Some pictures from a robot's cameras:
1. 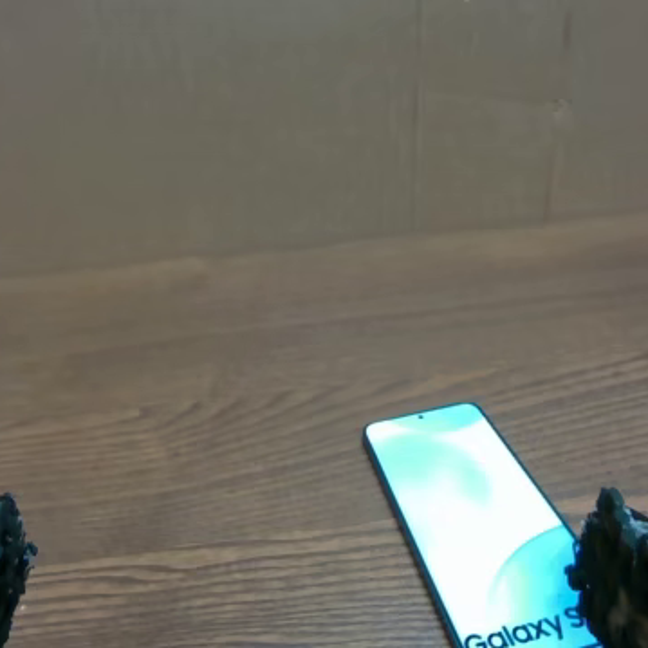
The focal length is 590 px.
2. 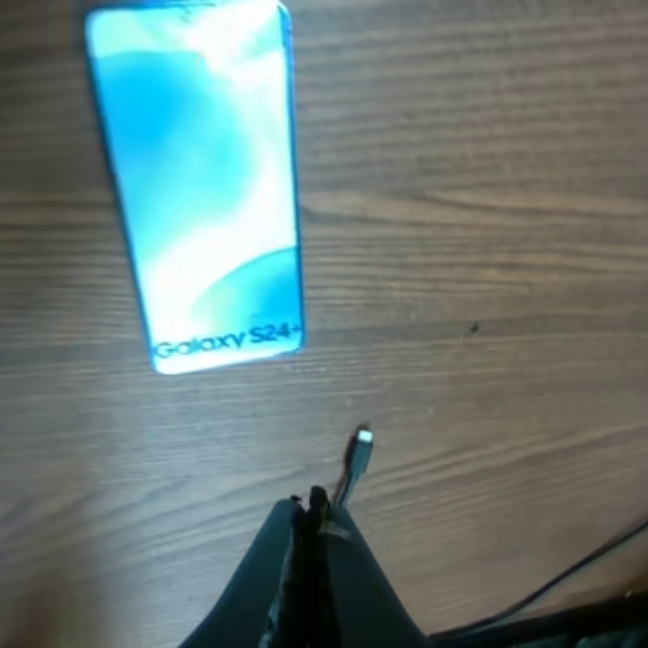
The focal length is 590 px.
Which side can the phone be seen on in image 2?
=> Left.
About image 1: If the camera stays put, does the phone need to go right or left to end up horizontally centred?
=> Left.
